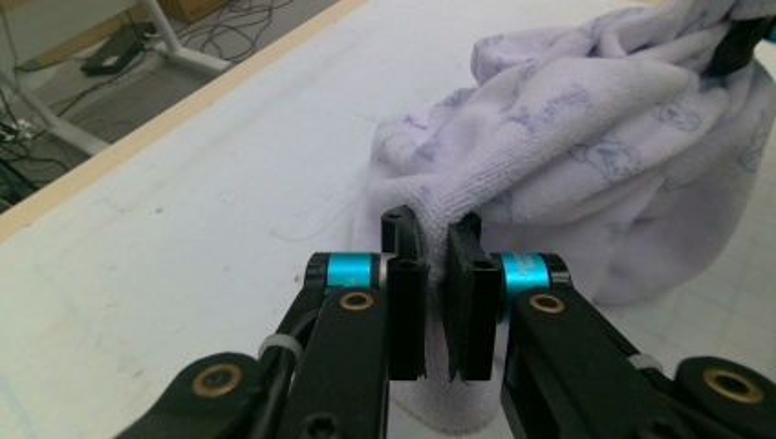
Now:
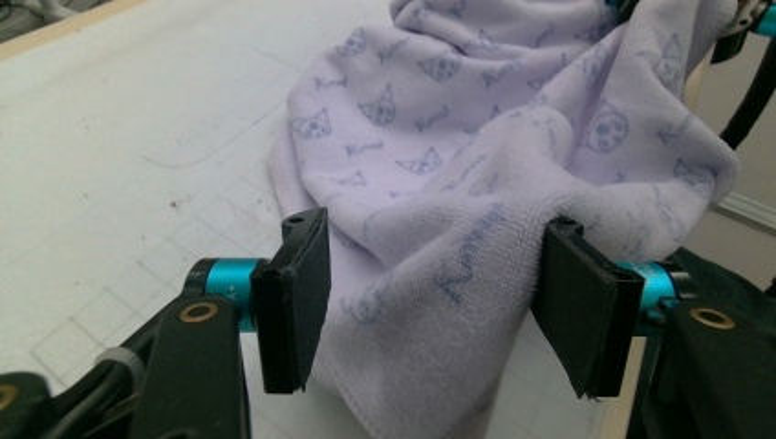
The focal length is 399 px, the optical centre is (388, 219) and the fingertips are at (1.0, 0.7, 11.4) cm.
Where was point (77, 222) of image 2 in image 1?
[222, 294]
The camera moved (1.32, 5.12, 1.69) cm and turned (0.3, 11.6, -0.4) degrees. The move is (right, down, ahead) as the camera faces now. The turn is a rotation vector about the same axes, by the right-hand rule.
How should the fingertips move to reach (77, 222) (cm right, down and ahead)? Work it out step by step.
Match in image 1: (222, 294)
Lens distortion: small
Without the rotation = (222, 294) rotated by (-0.3, -11.6, 0.4) degrees = (116, 303)
Shift in y = 303 − 222 = 81 px
Pixels from centre = 303 − 219 = 84 px
Depth = (focal length × move down − pixels from centre × move ahead) ÷ shift = (399 × 5.12 − 84 × 1.69) ÷ 81 = (2042.88 − 141.96) ÷ 81 = 1900.92 ÷ 81 = 23.5 cm
Right of the camera ≈ -18.5 cm
Down from the camera ≈ 0.2 cm
Offset = (right, down, depth) − fingertips = (-18.5, 0.2, 23.5) − (1.0, 0.7, 11.4) = (-19.5, -0.5, 12.1) cm
Is that point where the fingertips would close? no
